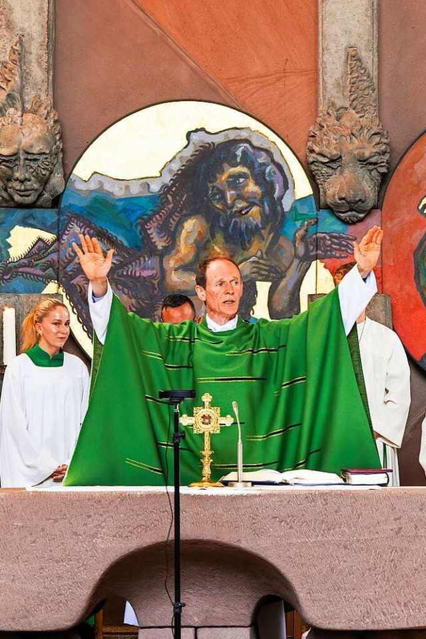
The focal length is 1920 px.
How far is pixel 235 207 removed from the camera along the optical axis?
14.9m

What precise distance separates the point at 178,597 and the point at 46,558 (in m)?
0.65

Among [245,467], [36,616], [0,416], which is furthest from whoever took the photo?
[0,416]

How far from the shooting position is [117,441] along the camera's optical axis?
944 cm

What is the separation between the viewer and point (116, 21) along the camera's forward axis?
1541 centimetres

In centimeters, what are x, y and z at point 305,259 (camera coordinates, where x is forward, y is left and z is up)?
(1471, -71, 46)

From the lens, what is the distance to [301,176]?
1488 centimetres

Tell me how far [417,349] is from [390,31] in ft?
8.58

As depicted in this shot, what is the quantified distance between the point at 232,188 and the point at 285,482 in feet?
21.2

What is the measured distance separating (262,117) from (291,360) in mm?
5478

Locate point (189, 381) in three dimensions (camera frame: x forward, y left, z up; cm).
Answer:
(997, 12, -32)

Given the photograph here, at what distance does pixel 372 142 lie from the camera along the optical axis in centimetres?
1471

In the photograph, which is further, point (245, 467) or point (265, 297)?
point (265, 297)

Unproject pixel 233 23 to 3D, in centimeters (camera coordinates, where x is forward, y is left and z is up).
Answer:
(1536, -16, 236)

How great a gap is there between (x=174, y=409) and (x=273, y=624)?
2.20m

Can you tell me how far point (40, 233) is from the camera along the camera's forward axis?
14.7 metres

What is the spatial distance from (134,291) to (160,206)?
730 mm

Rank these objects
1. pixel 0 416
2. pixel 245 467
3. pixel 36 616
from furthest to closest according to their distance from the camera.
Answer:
pixel 0 416 → pixel 245 467 → pixel 36 616

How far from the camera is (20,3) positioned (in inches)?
592

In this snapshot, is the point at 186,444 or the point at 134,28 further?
the point at 134,28

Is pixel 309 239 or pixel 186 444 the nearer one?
pixel 186 444

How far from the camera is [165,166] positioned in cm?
1496

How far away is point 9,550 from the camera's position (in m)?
8.18
